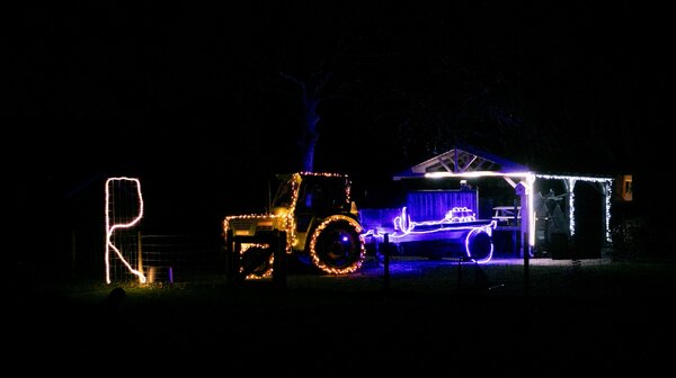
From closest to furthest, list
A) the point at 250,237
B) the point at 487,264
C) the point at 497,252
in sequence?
the point at 250,237 < the point at 487,264 < the point at 497,252

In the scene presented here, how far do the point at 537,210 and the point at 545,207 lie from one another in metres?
0.29

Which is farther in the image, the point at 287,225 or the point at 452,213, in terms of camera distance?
the point at 452,213

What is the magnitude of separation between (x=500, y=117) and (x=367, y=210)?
852 cm

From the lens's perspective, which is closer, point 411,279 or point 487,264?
point 411,279

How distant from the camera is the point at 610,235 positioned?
27.0 meters

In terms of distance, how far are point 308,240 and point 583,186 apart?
13.1 meters

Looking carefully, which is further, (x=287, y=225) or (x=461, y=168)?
(x=461, y=168)

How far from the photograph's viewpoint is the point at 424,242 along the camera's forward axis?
79.9 ft

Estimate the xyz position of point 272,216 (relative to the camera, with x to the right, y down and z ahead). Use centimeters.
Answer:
(-149, 63, 1980)

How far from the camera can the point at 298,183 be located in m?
20.1

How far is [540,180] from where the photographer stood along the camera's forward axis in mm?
27734

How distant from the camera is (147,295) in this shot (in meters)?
15.8

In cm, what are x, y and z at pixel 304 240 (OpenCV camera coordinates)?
(-75, 116, 1977)

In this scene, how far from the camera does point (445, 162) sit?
85.9ft

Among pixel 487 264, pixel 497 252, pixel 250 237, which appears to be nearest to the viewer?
pixel 250 237

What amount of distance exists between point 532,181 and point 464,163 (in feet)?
7.90

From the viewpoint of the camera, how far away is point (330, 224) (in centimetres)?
1988

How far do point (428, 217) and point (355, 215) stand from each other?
4.48 metres

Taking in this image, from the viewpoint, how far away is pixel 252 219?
65.1 ft

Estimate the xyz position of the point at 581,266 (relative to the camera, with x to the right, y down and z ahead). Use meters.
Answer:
(6.07, 1.92, 21.72)

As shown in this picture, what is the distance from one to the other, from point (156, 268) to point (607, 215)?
1539 centimetres

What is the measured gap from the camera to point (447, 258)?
960 inches
